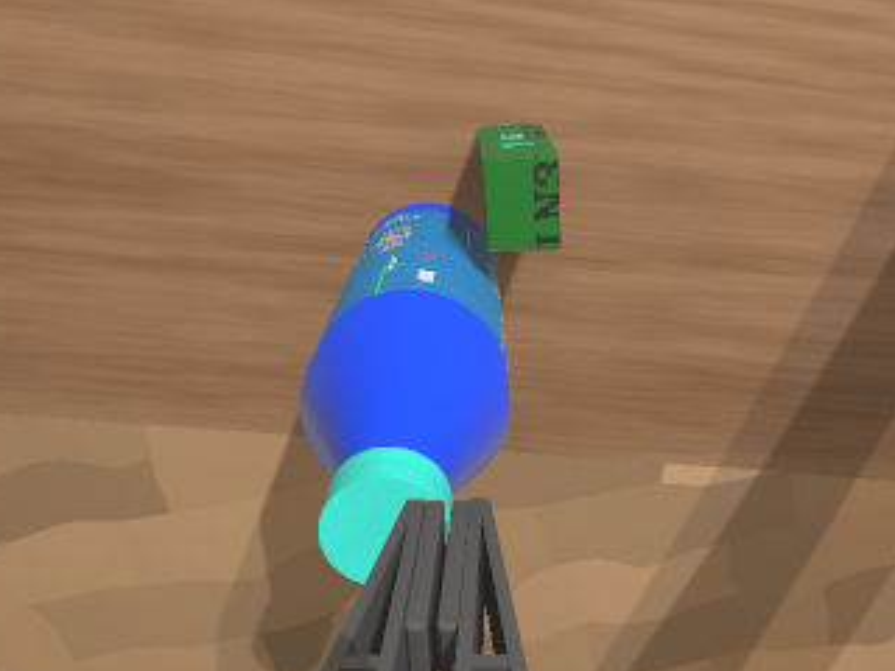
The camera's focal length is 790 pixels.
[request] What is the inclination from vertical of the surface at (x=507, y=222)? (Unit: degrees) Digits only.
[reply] 90
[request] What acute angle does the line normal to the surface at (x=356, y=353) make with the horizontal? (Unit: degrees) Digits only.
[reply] 25
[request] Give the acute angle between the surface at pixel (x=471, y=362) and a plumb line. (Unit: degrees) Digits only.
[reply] 24
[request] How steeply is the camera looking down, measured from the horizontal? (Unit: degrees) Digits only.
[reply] 67
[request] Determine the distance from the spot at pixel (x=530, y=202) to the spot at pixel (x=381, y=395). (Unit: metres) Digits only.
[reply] 0.099
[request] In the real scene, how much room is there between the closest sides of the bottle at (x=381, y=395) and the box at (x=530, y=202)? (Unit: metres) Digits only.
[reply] 0.009
